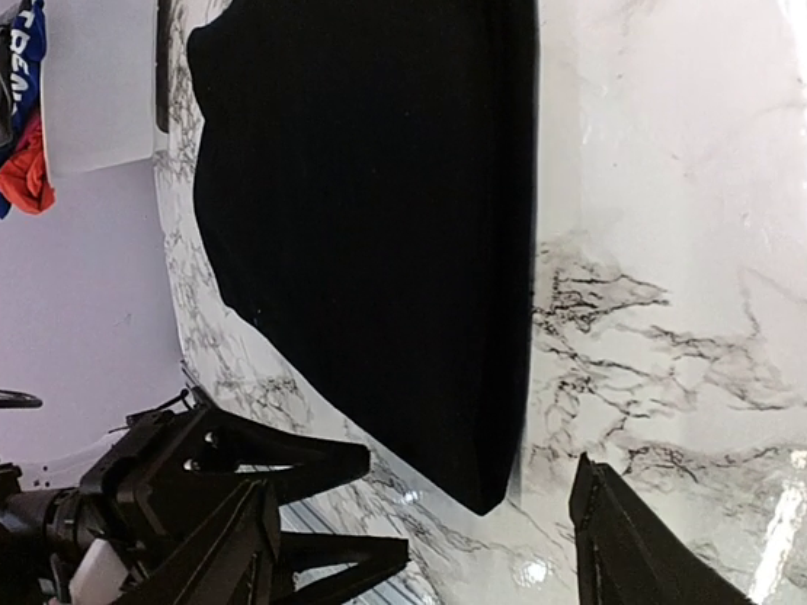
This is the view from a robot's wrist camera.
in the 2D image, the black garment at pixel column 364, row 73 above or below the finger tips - above
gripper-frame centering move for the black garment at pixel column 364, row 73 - 1.8cm to the left, 6.8cm up
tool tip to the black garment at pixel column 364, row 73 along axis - 14.0cm
